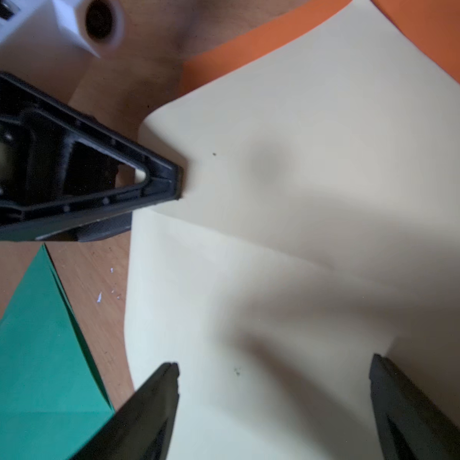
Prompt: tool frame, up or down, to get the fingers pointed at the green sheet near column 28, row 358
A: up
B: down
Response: B

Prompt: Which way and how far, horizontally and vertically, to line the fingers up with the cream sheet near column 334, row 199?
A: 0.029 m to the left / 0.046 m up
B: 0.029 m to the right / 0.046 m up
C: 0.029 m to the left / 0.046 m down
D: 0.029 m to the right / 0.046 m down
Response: B

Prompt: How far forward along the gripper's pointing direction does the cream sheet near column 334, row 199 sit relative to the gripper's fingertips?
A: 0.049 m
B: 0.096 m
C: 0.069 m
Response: A

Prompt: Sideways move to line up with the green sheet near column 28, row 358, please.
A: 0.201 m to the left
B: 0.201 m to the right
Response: A

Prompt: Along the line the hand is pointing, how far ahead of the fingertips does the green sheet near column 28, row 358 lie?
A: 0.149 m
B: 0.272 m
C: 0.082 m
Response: C

